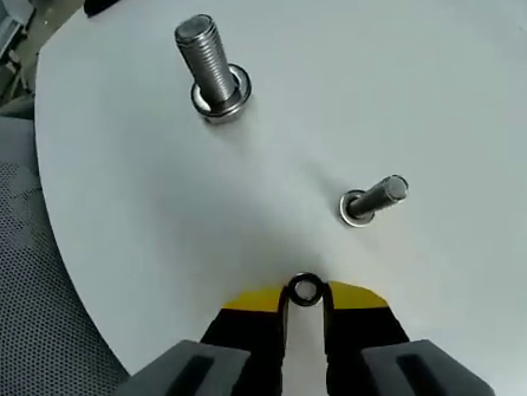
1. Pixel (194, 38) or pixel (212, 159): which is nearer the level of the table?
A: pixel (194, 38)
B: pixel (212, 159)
B
